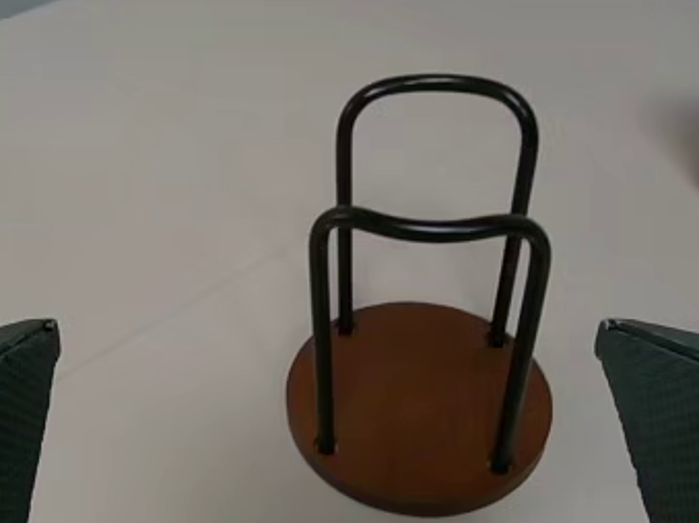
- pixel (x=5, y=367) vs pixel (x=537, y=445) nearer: Pixel (x=5, y=367).
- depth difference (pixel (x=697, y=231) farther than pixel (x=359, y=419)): 0.098 metres.
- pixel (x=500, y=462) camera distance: 0.297 metres.
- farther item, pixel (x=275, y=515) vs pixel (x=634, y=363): Pixel (x=275, y=515).
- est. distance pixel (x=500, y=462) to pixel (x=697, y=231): 0.188 metres.
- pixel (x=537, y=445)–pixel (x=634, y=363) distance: 0.219 metres.
